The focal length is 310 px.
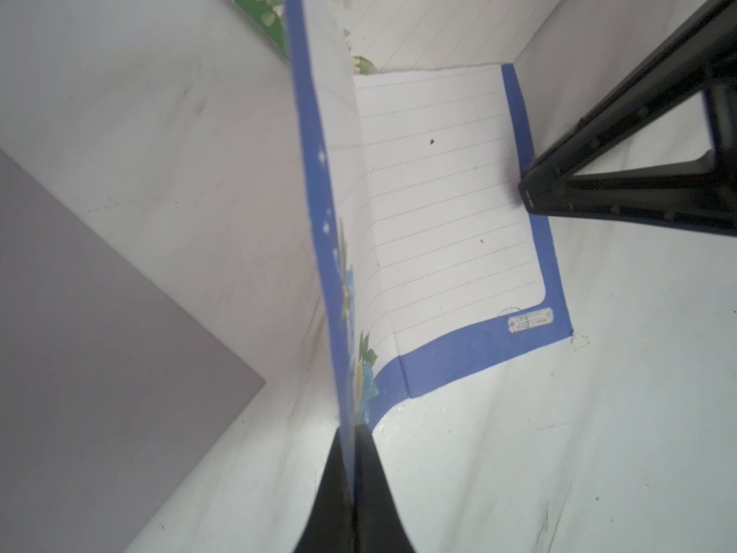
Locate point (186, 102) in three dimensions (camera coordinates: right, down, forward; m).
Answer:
(-0.071, -0.063, 0.117)

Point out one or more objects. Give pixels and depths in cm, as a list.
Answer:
- letter paper [444,191]: 14.1 cm
- label [529,319]: 15.5 cm

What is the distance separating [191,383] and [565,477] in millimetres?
186

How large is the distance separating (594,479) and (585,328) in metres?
0.076

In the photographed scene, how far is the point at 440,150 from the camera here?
0.139 meters

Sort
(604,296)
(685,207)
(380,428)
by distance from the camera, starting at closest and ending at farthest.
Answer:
1. (685,207)
2. (380,428)
3. (604,296)

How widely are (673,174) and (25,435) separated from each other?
0.251 metres

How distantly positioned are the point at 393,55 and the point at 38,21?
13.2 centimetres

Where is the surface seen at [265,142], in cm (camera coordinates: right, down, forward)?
(-4.2, -5.1, 12.3)

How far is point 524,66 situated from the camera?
0.475 feet

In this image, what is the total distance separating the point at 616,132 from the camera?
0.349 ft

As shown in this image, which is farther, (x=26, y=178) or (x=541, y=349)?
(x=541, y=349)

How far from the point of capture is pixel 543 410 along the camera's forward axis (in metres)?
0.160

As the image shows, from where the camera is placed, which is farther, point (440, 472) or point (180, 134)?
point (440, 472)

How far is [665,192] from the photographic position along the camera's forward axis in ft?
0.362

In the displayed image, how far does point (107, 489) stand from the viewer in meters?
0.120

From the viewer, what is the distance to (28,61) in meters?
0.105

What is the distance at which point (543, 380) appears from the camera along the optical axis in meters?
0.159
